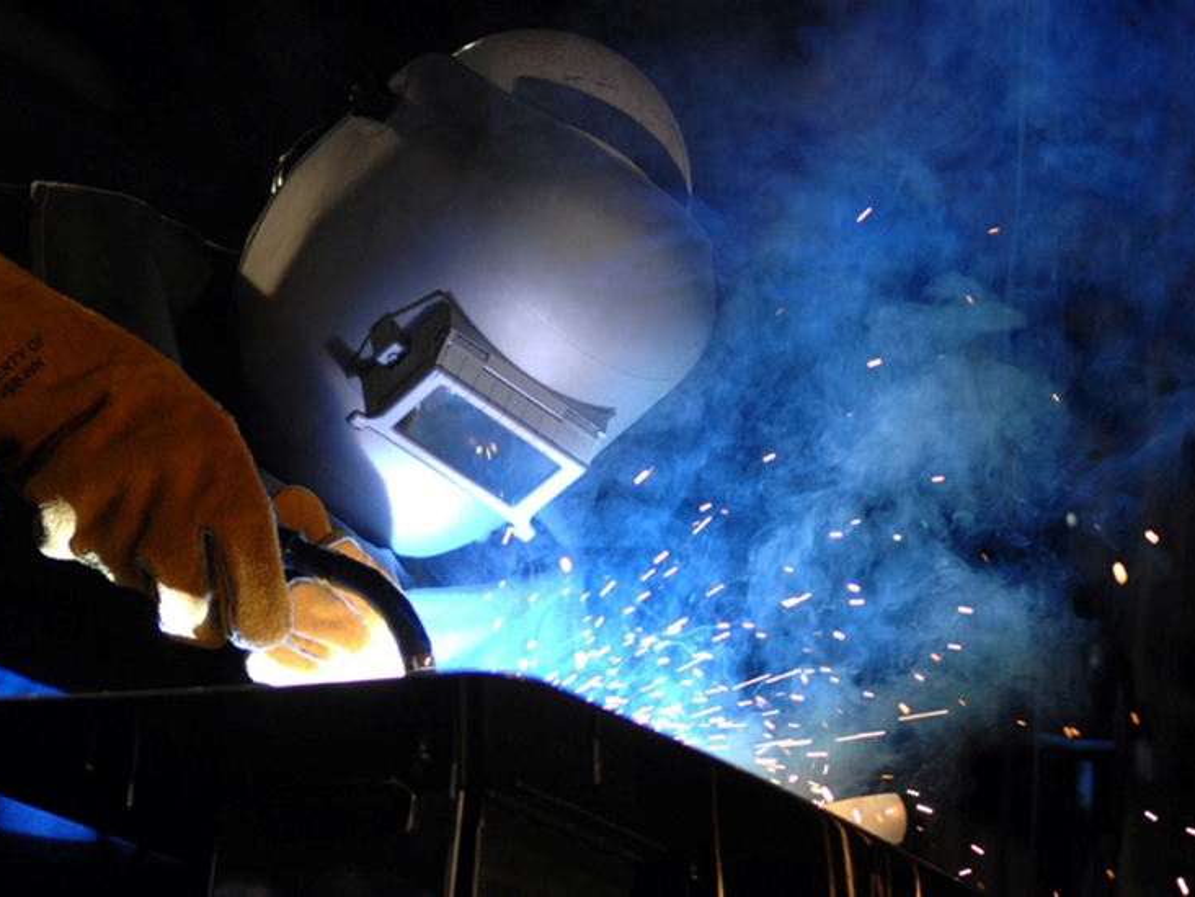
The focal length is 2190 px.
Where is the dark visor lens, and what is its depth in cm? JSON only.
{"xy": [477, 445], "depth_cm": 139.1}
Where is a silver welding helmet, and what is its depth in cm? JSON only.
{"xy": [470, 290], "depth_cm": 136.1}
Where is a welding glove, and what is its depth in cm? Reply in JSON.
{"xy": [88, 445], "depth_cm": 114.7}
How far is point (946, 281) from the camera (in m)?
1.649
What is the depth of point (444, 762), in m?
0.803
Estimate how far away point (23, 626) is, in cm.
124.5
